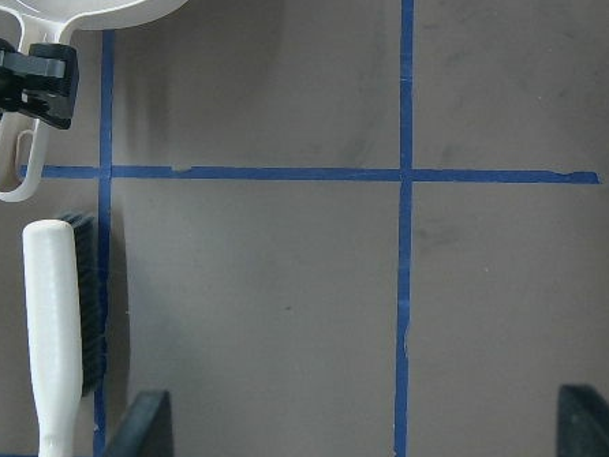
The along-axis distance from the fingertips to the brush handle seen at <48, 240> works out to 298 mm.
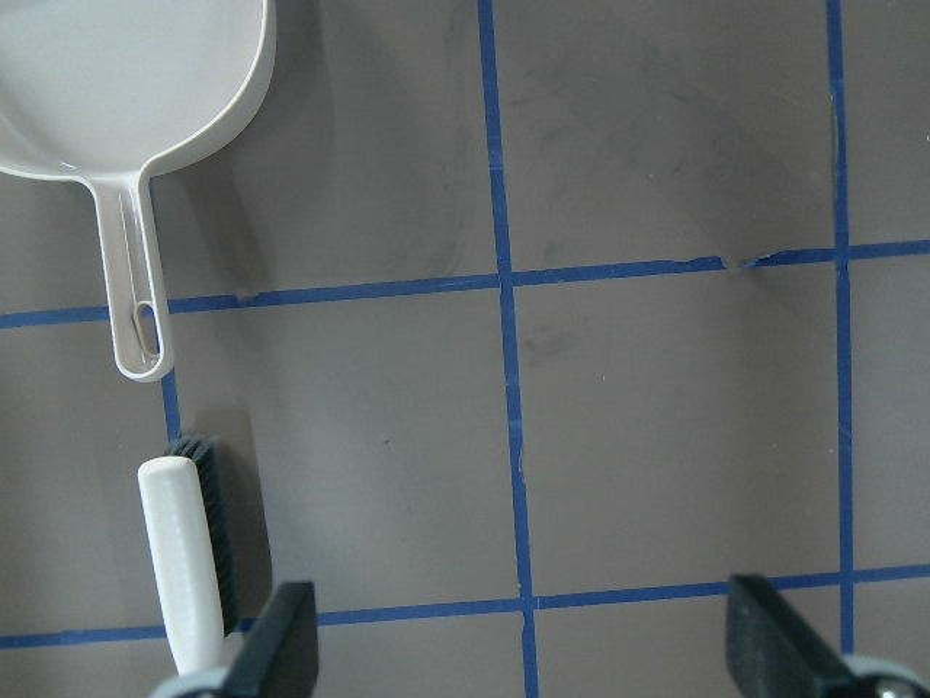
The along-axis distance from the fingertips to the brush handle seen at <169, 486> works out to 265 mm.
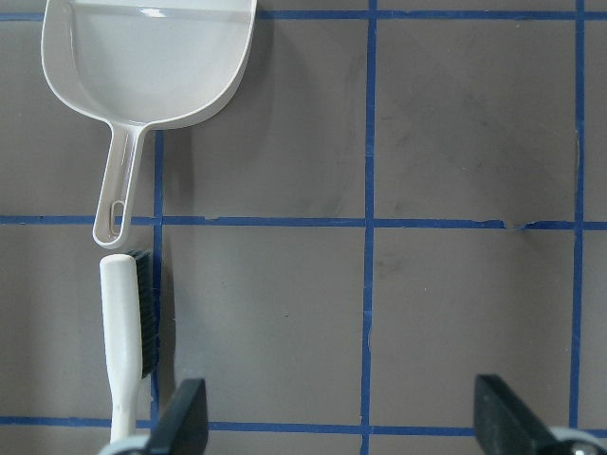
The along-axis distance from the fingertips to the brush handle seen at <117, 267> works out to 293 mm.
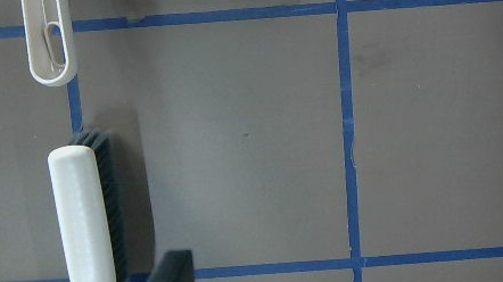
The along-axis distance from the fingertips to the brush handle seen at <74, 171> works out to 259 mm.
